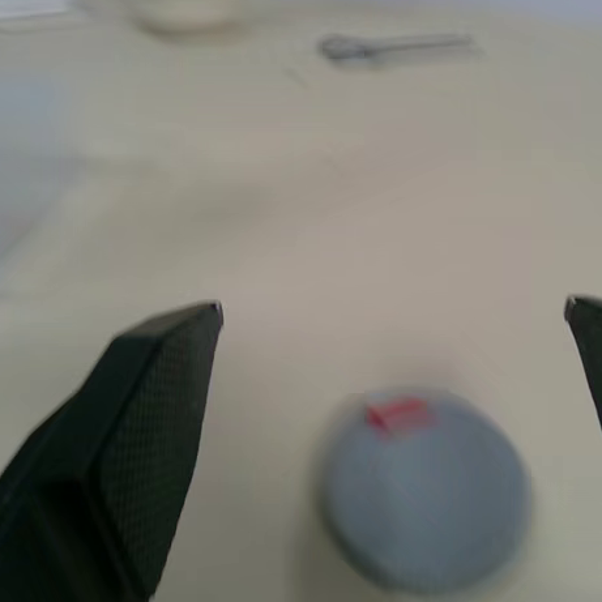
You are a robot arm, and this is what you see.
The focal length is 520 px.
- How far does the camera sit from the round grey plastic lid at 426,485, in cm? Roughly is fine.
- Depth: 13 centimetres.
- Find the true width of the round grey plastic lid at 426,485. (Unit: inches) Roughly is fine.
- 2 inches wide.
